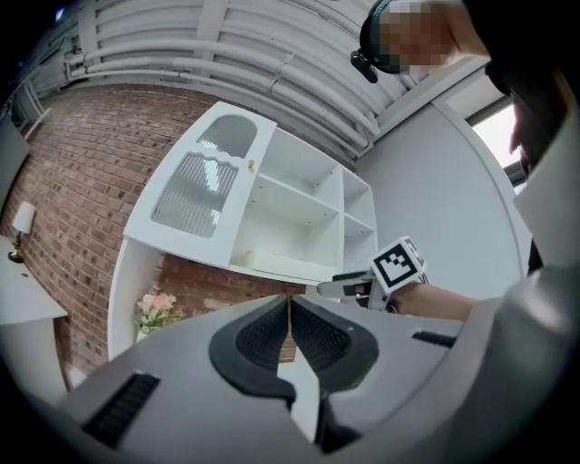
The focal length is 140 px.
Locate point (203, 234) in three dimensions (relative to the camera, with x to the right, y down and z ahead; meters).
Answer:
(-0.224, 0.011, 0.320)

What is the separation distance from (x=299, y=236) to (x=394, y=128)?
5.284 ft

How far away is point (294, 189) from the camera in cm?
50.0

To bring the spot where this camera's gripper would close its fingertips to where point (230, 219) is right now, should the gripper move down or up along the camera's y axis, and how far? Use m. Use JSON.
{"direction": "up", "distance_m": 0.082}

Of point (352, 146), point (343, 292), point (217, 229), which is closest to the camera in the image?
point (343, 292)

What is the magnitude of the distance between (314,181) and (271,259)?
2.163 ft

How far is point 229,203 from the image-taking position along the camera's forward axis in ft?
1.20

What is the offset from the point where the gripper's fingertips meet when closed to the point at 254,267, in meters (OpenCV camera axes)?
(-0.108, 0.052, 0.258)

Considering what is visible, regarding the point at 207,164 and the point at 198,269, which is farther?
the point at 198,269

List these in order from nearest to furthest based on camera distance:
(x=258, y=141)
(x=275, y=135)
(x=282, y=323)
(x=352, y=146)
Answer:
1. (x=282, y=323)
2. (x=258, y=141)
3. (x=275, y=135)
4. (x=352, y=146)

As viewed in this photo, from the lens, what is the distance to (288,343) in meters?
0.62

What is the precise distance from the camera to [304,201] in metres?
0.55

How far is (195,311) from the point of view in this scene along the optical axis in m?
0.49

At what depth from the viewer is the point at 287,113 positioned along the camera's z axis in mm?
1070

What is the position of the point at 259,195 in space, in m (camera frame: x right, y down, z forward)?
(-0.128, -0.148, 0.560)

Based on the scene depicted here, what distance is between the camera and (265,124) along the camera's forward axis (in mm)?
514

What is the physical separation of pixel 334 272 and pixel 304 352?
45.2cm

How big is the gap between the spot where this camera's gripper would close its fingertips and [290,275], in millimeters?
321

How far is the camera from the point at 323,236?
25.33 inches

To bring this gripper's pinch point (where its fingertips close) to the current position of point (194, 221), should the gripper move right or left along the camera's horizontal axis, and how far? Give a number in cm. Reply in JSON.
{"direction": "left", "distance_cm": 26.0}

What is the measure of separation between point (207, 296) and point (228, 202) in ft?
1.52

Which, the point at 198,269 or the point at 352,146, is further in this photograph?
the point at 352,146

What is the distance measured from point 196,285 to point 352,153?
6.102 feet

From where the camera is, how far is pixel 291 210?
64.7 cm

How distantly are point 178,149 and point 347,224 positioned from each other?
0.78 meters

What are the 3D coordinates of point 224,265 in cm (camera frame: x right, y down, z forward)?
(-16.6, 8.9, 32.1)

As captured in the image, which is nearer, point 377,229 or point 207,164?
point 207,164
